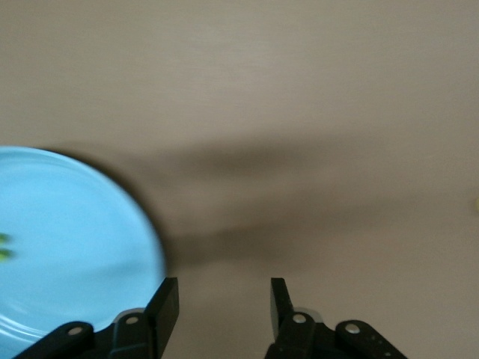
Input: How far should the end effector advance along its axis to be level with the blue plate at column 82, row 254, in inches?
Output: The blue plate at column 82, row 254: 3.2 in.
